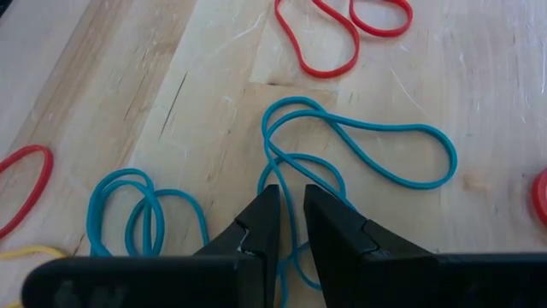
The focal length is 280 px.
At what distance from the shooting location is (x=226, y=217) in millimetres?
113

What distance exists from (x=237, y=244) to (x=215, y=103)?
86 millimetres

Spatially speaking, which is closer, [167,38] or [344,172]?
[344,172]

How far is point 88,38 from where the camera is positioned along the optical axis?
0.534ft

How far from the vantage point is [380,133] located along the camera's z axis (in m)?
0.12

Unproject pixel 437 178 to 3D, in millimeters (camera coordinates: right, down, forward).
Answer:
(63, 10, 106)

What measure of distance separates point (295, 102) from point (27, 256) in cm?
13.5

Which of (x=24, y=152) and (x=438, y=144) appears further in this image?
(x=24, y=152)

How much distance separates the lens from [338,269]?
0.07 meters

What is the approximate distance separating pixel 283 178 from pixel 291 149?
1.3 centimetres

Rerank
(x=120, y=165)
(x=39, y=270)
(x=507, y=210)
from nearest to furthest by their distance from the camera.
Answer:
(x=39, y=270), (x=507, y=210), (x=120, y=165)

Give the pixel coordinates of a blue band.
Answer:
(359,145)

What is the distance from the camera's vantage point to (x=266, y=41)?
142mm

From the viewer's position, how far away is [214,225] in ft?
0.37

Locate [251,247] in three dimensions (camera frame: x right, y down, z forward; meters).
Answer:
(-0.004, 0.021, 0.060)

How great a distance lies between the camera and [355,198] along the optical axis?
0.11 metres

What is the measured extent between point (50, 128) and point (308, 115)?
0.13m

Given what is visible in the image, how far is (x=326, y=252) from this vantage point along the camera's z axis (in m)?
0.08
